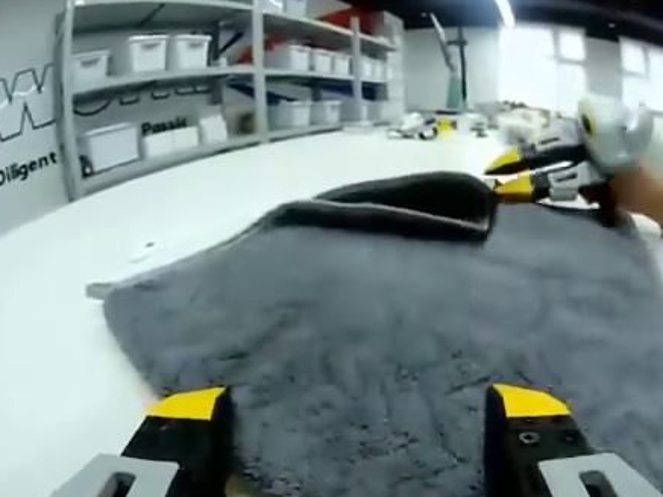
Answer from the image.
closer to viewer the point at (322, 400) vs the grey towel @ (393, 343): the point at (322, 400)
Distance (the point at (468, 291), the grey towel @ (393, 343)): 0.063 meters
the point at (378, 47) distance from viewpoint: 3.761 meters
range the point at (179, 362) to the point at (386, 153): 0.695 meters
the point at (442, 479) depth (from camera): 0.079 meters
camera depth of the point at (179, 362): 0.141 meters
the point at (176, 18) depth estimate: 1.792 meters
